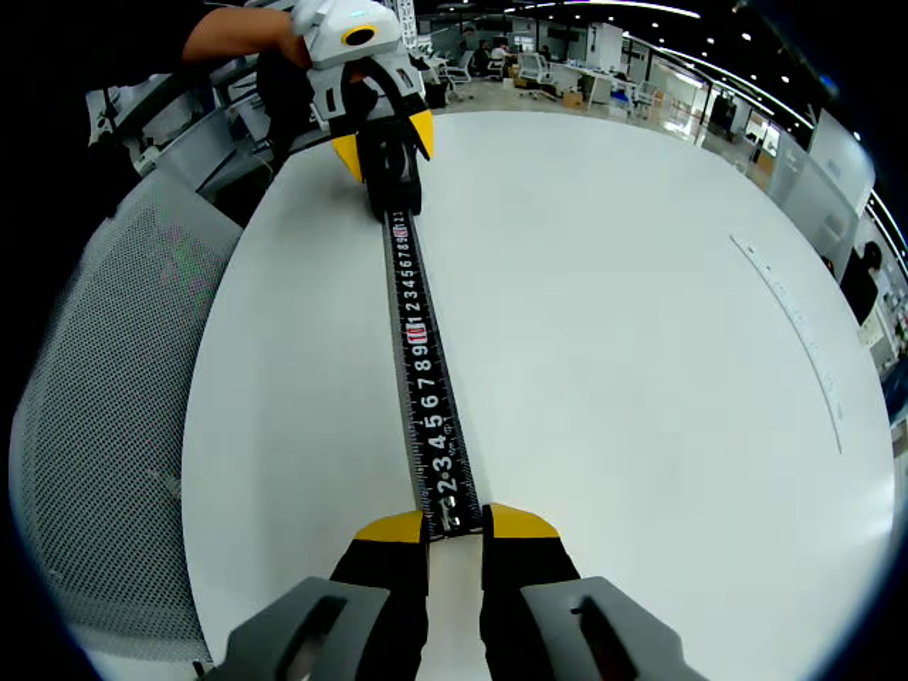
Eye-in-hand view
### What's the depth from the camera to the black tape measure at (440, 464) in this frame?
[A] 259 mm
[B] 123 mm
B

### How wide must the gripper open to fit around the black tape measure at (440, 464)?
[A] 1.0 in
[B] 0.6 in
A

